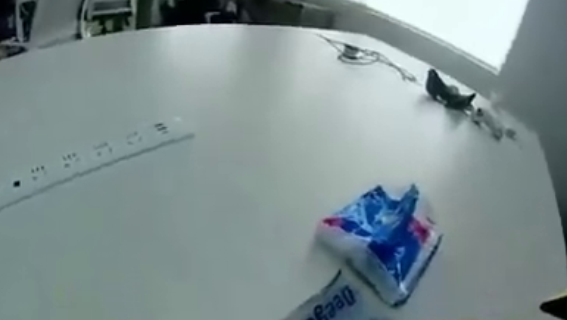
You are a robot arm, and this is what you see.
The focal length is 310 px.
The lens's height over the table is 8 inches.
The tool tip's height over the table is 4 inches.
